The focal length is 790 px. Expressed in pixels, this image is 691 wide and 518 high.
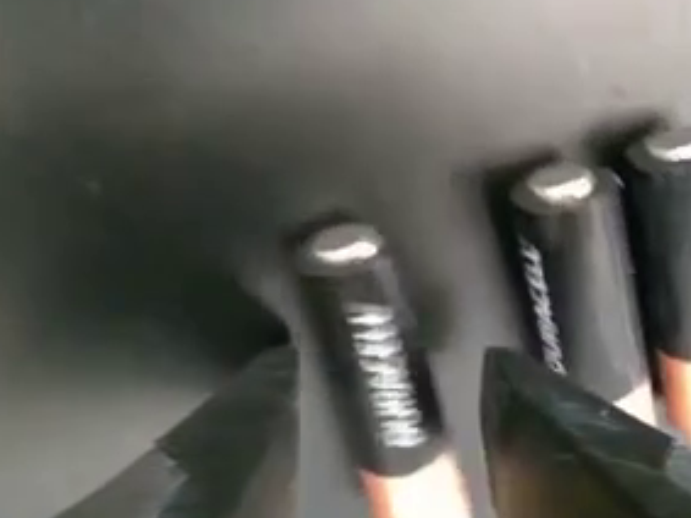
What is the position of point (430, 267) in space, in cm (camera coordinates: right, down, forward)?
(1.2, 0.1, 11.7)

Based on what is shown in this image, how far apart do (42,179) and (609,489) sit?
0.07 m

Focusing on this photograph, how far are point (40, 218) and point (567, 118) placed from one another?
74mm

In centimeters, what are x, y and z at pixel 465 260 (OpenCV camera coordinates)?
(1.8, 0.0, 11.8)

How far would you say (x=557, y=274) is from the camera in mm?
109

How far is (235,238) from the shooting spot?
0.11m

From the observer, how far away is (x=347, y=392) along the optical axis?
0.358 feet

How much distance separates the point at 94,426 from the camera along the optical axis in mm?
111

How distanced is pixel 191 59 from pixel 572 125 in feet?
0.18

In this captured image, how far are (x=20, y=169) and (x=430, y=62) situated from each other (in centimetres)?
5.5

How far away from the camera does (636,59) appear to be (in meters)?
0.11

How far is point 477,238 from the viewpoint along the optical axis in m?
0.12

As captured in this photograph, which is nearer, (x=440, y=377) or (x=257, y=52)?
(x=257, y=52)

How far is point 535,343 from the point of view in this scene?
123mm

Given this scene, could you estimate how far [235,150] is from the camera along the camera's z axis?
103 mm

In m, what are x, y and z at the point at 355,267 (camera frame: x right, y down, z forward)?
(0.001, 0.001, 0.102)

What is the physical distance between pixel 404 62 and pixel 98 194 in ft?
0.14

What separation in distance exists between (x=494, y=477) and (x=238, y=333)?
40 millimetres

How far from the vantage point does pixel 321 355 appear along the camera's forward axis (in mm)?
114
